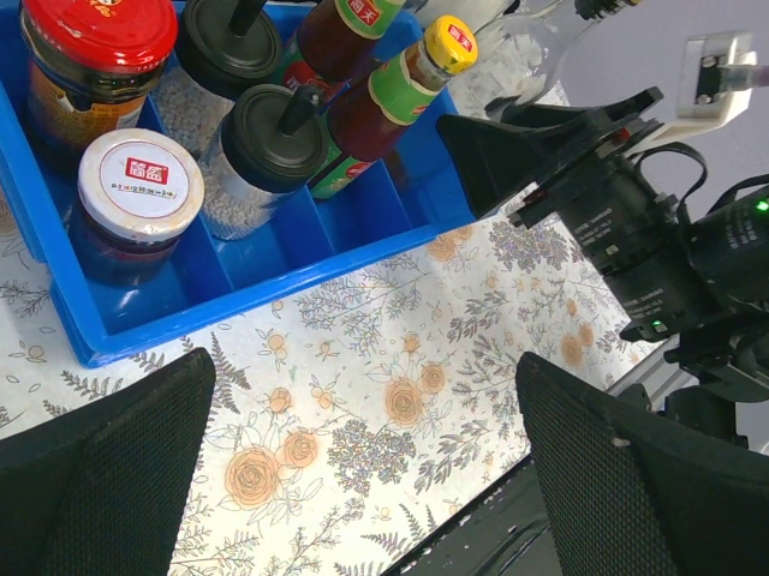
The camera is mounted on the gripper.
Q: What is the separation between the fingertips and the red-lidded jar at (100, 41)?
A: about 199 mm
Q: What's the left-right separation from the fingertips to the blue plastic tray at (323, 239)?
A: left 34 mm
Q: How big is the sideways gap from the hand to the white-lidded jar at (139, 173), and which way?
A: left 120 mm
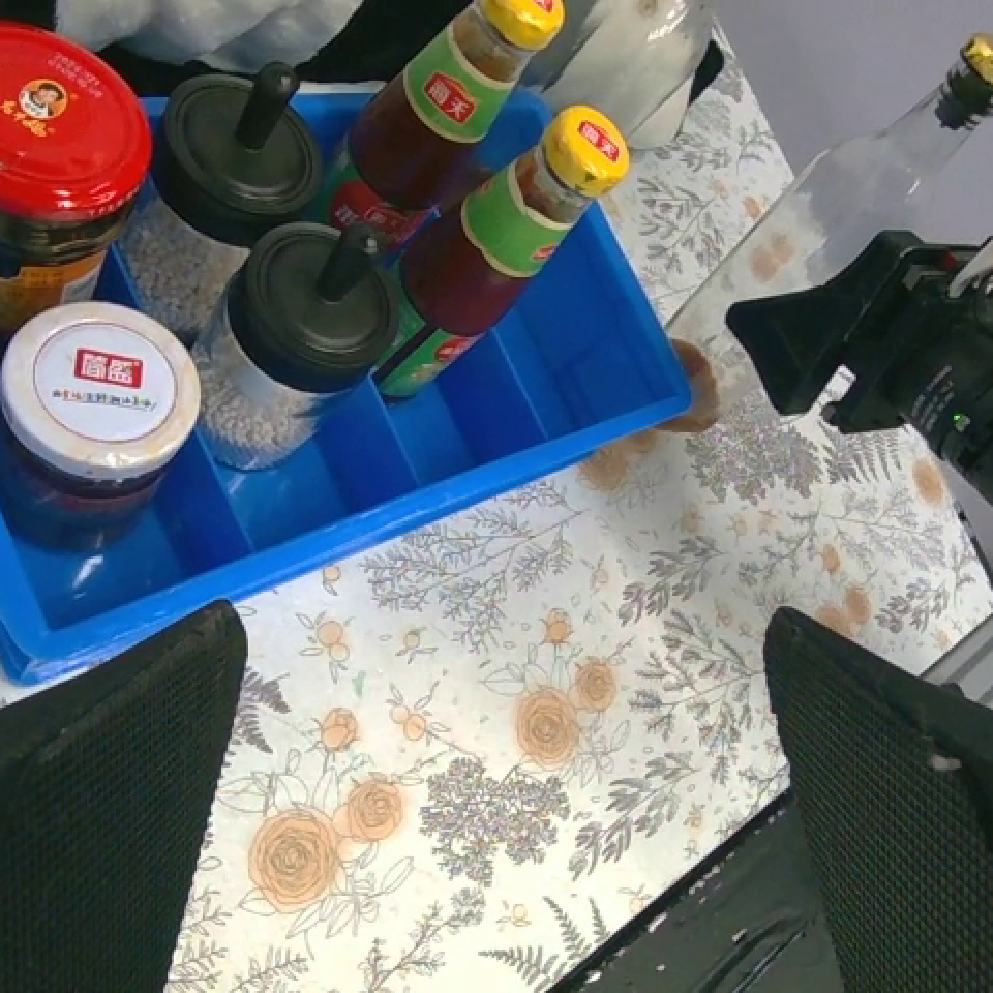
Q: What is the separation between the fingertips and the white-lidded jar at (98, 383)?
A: about 206 mm
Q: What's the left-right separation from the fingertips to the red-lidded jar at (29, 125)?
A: left 144 mm
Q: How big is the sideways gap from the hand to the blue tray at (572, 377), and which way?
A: right 33 mm
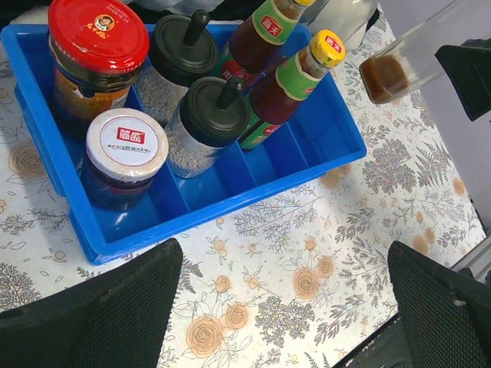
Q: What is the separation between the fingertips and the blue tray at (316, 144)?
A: about 386 mm
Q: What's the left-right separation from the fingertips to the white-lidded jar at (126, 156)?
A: left 128 mm
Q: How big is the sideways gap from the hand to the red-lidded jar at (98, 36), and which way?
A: left 135 mm
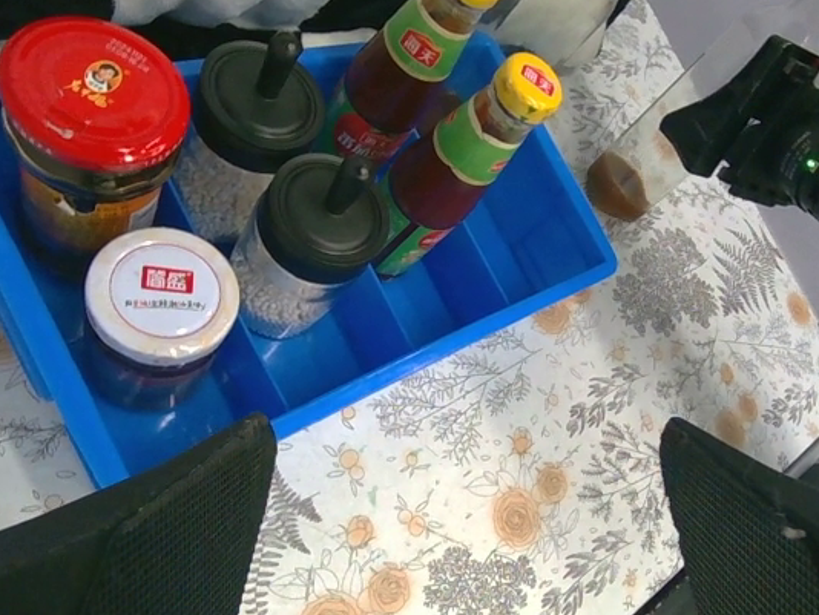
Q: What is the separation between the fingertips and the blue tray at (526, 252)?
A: about 377 mm
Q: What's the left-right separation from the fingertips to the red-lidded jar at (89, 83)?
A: left 147 mm
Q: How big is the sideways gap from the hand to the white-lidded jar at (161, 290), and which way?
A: left 134 mm
